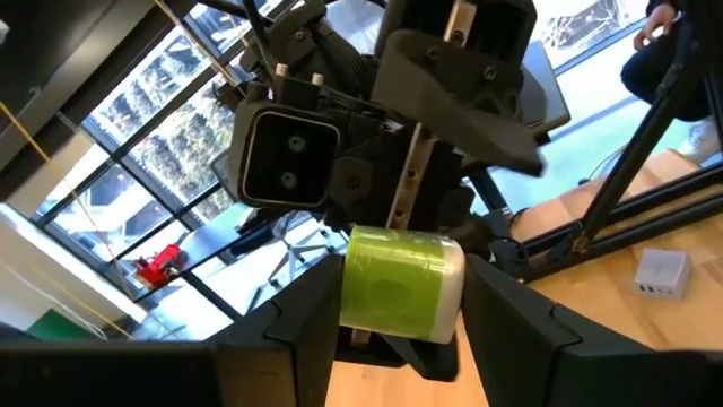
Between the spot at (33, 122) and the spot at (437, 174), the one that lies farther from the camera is the spot at (33, 122).
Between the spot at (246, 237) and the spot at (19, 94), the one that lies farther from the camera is the spot at (19, 94).
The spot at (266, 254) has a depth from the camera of 3.78 m.
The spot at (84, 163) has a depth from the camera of 3.67 m.
